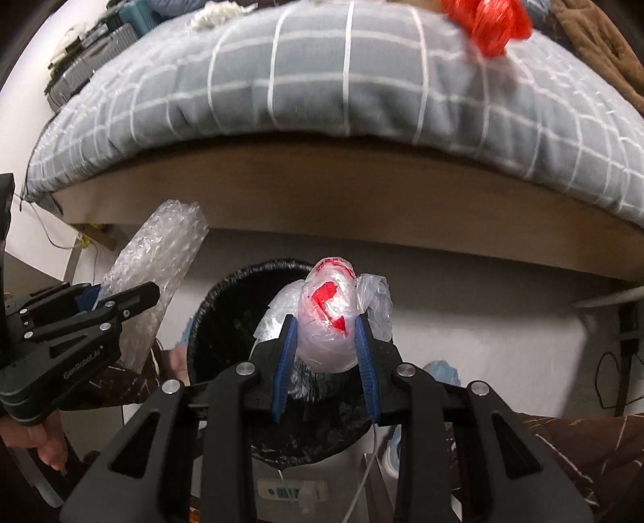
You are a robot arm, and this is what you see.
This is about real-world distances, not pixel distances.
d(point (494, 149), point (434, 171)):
6.5 cm
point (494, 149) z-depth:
12.9 cm
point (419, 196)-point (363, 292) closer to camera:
Point (363, 292)
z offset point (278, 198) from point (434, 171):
7.9 cm
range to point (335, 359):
11.4 cm
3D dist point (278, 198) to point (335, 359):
20.5 cm
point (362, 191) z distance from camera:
23.7 cm
